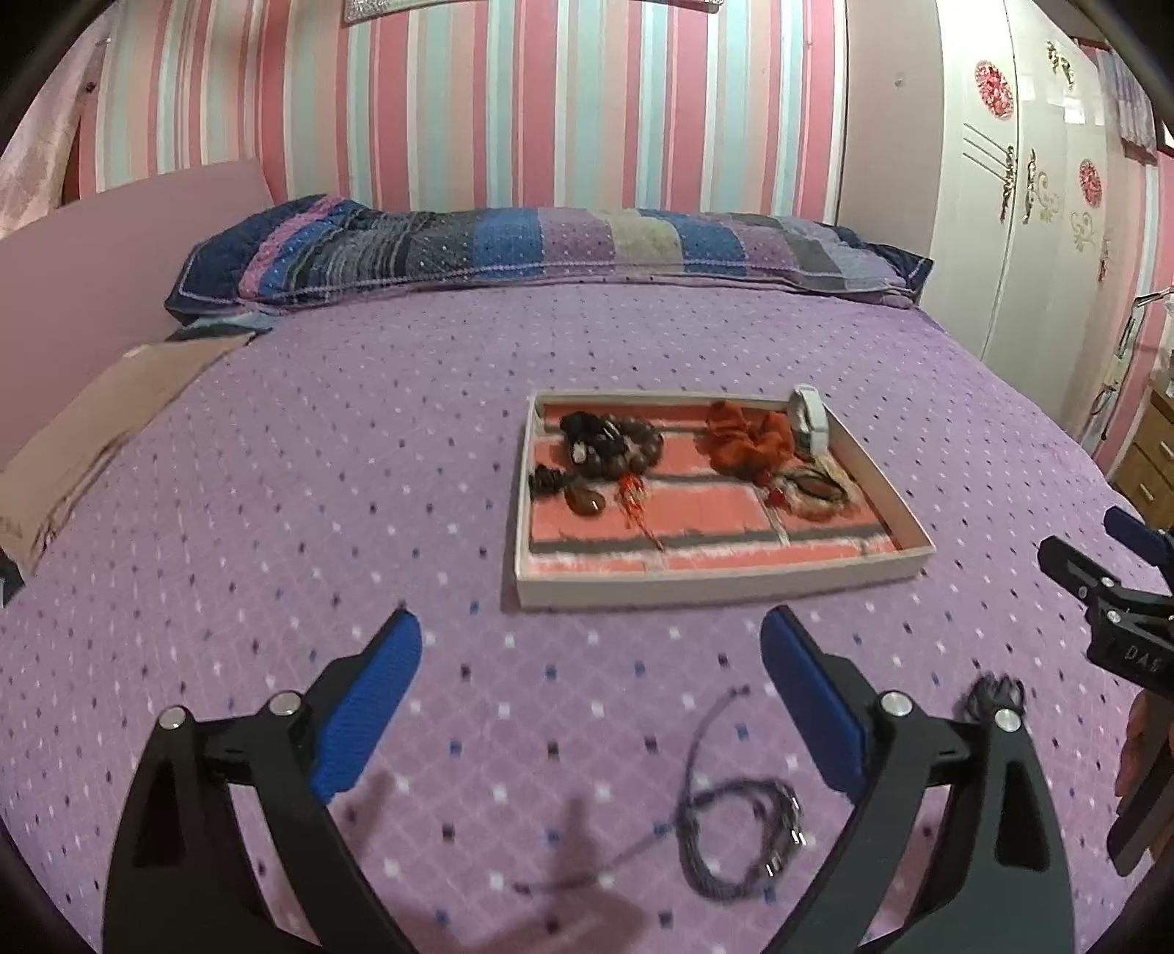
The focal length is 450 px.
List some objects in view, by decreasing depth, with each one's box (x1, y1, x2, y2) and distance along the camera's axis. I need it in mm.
white wristwatch: [787, 385, 829, 459], 435 mm
dark beaded bracelet: [560, 412, 663, 480], 394 mm
rust red scrunchie: [704, 401, 795, 484], 387 mm
red string charm: [616, 471, 666, 552], 381 mm
brown oval pendant: [564, 484, 606, 517], 364 mm
brick-patterned tray: [514, 391, 935, 609], 343 mm

